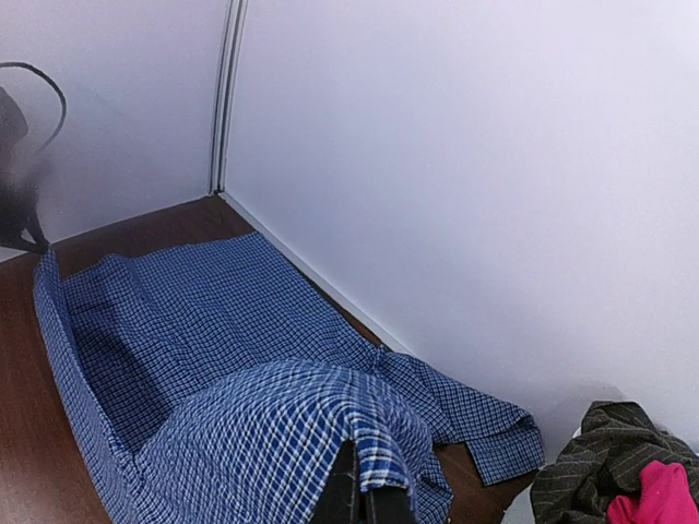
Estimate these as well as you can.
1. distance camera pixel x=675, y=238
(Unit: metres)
0.299 metres
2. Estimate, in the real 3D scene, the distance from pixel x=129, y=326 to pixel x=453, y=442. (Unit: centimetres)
49.7 centimetres
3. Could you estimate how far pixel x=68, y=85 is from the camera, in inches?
18.4 inches
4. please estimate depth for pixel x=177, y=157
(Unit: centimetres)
75.0 centimetres
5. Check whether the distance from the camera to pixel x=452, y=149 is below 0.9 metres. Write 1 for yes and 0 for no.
1
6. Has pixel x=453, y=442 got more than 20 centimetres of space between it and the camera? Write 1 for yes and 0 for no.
1
